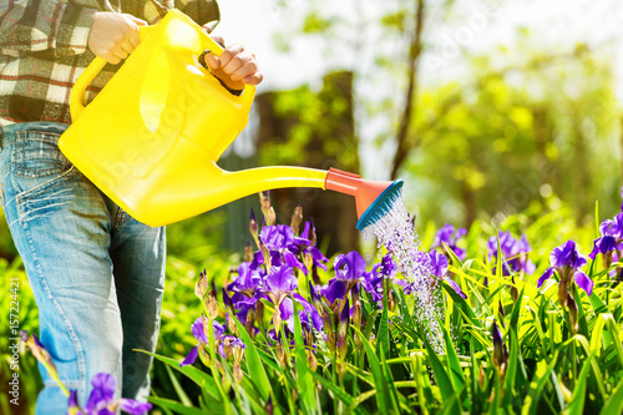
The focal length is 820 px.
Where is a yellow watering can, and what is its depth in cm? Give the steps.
Location: (181, 135)
Endpoints: (71, 95), (385, 212)
Apparent size = √((385 − 71)² + (212 − 95)²) = 335 px
True size ≈ 59.8 cm
Depth = focal length × true size / apparent size = 820 × 59.8 / 335 = 146.4 cm
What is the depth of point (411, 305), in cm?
165.8
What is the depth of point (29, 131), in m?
1.487
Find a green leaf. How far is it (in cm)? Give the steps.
Location: (303, 367)
Endpoints: (293, 300), (309, 413)
Apparent size = √((309 − 293)² + (413 − 300)²) = 114 px
True size ≈ 19.1 cm
Depth = focal length × true size / apparent size = 820 × 19.1 / 114 = 137.4 cm
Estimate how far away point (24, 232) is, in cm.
145.4
